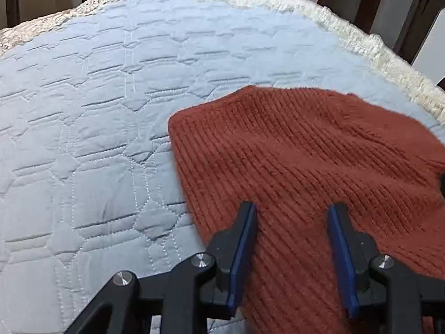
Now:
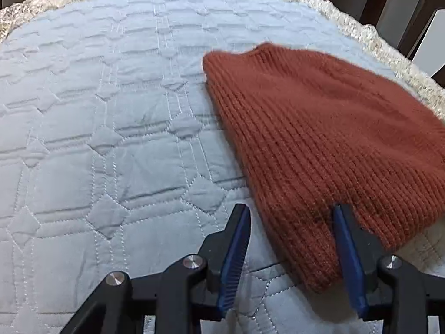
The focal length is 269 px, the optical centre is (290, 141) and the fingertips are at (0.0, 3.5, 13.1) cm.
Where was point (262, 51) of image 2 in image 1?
[244, 97]
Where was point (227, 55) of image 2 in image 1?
[201, 107]
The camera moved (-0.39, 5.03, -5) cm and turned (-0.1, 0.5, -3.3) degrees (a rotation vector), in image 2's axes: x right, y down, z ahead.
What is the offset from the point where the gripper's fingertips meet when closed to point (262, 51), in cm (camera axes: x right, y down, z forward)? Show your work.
Match in image 1: (244, 97)
Lens distortion: too large to triangulate
Estimated depth ≈ 24.2 cm
Right of the camera ≈ -2.6 cm
Down from the camera ≈ -8.5 cm
From the fingertips = (right, down, depth) − fingertips = (-2.6, -8.5, 24.2) − (0.0, 3.5, 13.1) = (-2.6, -12.0, 11.1) cm
Would closing now pinch that exact spot? no
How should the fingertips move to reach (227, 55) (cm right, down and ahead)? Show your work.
Match in image 1: (201, 107)
Lens distortion: too large to triangulate
Estimated depth ≈ 23.1 cm
Right of the camera ≈ -5.7 cm
Down from the camera ≈ -7.8 cm
From the fingertips = (right, down, depth) − fingertips = (-5.7, -7.8, 23.1) − (0.0, 3.5, 13.1) = (-5.7, -11.3, 10.0) cm
Would closing now pinch that exact spot? no
